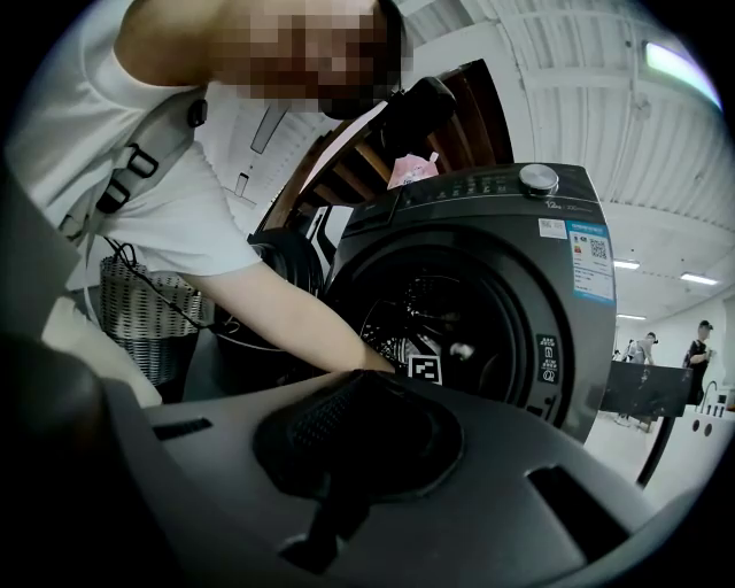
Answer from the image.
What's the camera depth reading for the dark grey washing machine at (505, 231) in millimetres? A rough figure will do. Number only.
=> 200
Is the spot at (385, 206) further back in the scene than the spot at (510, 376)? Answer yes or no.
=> yes
